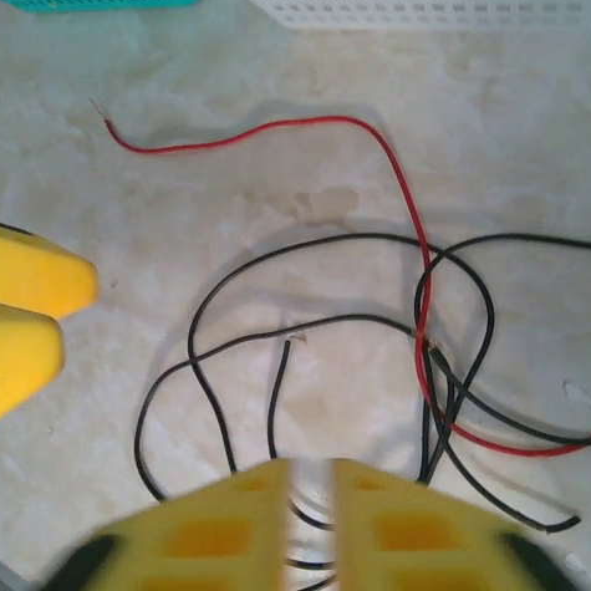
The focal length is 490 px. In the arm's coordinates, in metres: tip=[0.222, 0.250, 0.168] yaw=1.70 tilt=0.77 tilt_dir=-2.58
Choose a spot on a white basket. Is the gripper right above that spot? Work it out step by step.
White basket: pixel (300, 11)
Spot straight below the gripper: (430, 439)
Gap right in the image ≈ -0.055 m
Gap up in the image ≈ 0.239 m
Image right, in the arm's axes = (cos(yaw), sin(yaw)) = (cos(1.70), sin(1.70)) = (-0.129, 0.992)
Image up, in the arm's axes = (-sin(yaw), cos(yaw)) = (-0.992, -0.129)
Move = gap right * image right + gap up * image up = -0.055 * (-0.129, 0.992) + 0.239 * (-0.992, -0.129) = (-0.230, -0.085) m
Goal = tip + move = (0.222, 0.250) + (-0.230, -0.085) = (-0.008, 0.165) m
Distance to move = sqrt((-0.230)^2 + (-0.085)^2) = 0.245 m
Lined up (within 0.02 m)? 0.245 >= 0.02, so no
